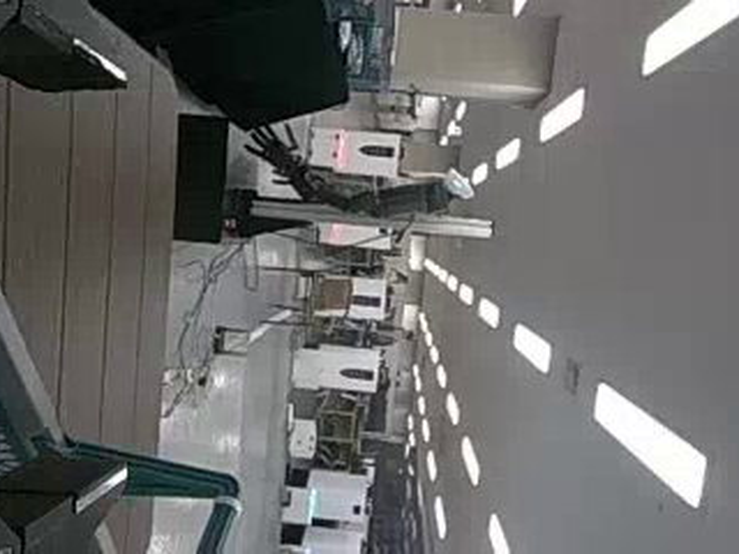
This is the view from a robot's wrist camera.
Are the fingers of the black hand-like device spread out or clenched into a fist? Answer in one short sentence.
Its fingers are spread out.

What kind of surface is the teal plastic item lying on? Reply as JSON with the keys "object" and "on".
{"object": "teal plastic item", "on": "wooden planks"}

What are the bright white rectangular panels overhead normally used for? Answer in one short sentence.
They are used to light up the room.

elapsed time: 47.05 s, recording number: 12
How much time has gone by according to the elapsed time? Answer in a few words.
47.05 s

Which has the larger depth value, the table at <86, 208> or the surface at <629, 169>?
Between the table at <86, 208> and the surface at <629, 169>, the greater distance from the camera belongs to the surface at <629, 169>.

